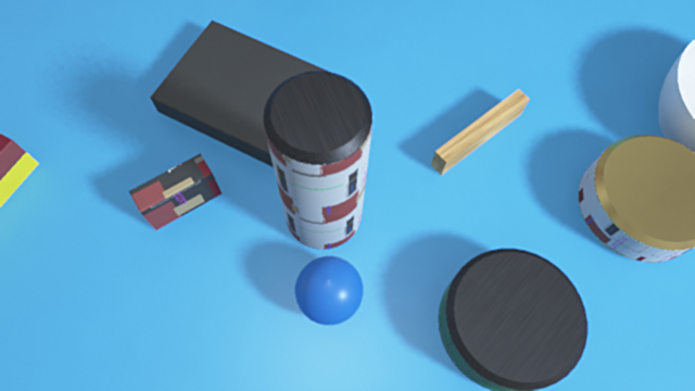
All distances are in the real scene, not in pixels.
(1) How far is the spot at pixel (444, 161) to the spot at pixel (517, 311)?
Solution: 11.3 centimeters
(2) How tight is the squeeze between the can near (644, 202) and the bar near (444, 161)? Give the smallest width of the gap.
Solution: 6.4 centimeters
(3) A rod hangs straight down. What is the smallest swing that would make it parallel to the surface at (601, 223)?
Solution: 0 deg
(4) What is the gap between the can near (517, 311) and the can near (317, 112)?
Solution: 7.1 centimeters
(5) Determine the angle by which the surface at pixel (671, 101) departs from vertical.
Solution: 5 deg
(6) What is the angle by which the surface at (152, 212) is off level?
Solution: 89 deg
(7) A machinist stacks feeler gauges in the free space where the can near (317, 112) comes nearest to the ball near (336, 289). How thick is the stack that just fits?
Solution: 1.1 centimeters
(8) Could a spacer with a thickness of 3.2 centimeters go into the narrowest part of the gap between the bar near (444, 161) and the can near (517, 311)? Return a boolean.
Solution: true
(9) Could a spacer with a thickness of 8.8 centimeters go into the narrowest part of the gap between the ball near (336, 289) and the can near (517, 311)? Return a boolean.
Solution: false
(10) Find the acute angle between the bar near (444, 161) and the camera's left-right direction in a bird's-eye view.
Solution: 39 deg
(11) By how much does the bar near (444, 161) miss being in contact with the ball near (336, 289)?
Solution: 10.0 centimeters
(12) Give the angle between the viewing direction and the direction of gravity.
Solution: 24 deg
